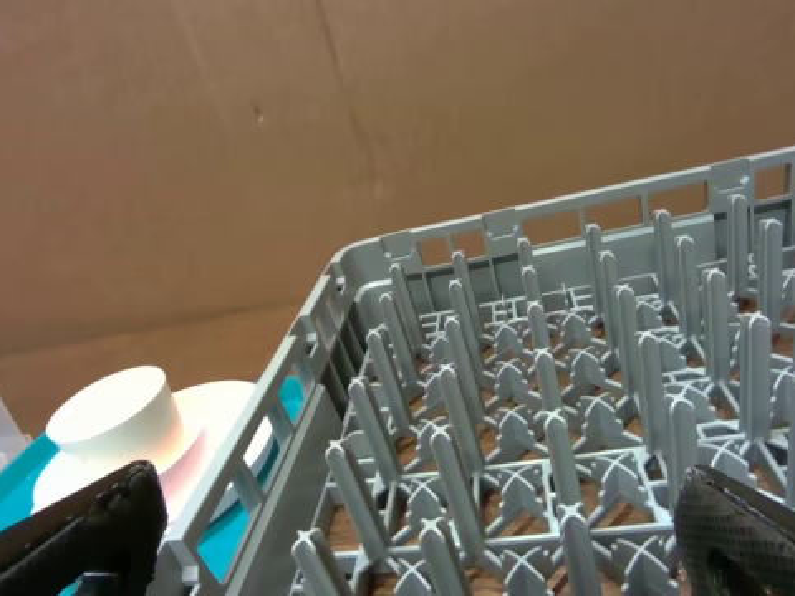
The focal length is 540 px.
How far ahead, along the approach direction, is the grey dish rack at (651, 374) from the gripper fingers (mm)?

Approximately 168 mm.

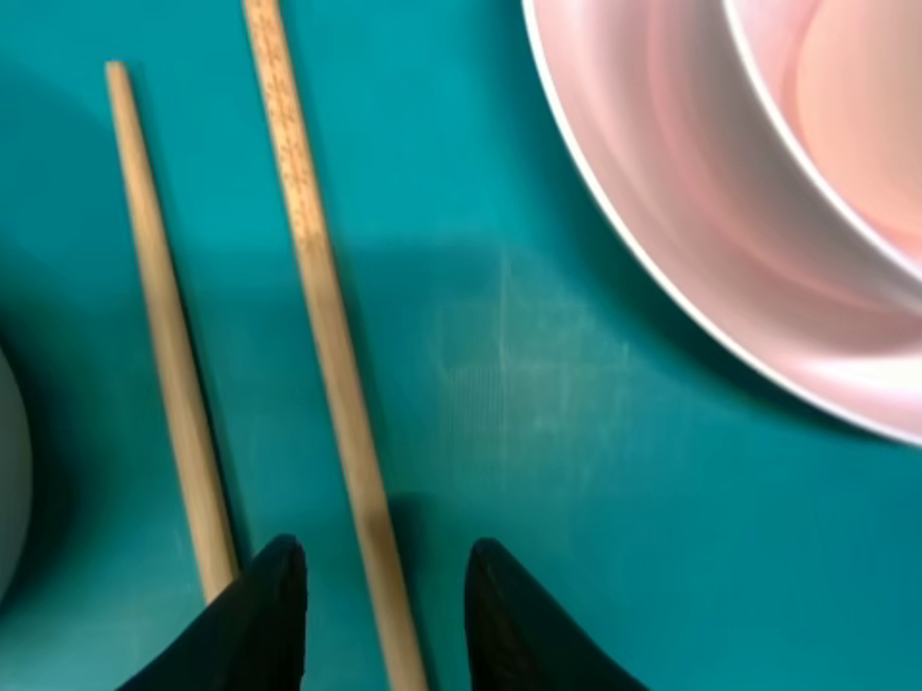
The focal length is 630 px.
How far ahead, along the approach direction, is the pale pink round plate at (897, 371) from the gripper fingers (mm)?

Approximately 34 mm.

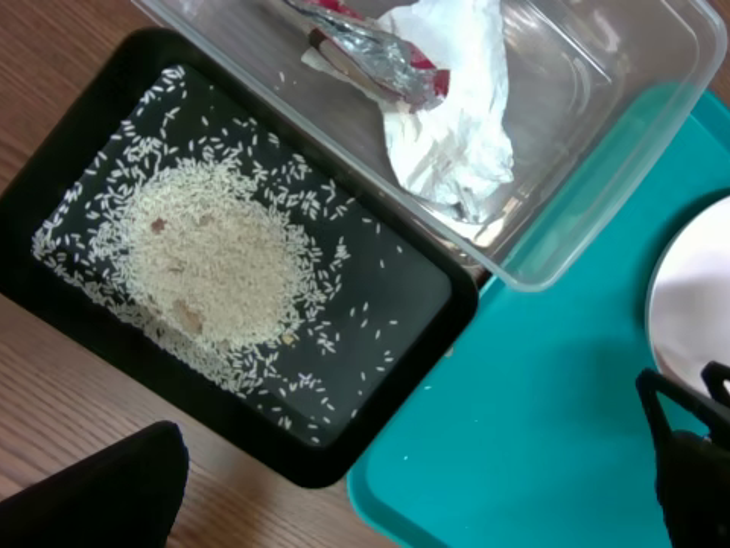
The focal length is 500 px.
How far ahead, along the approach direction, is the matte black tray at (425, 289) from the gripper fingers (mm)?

Approximately 254 mm.

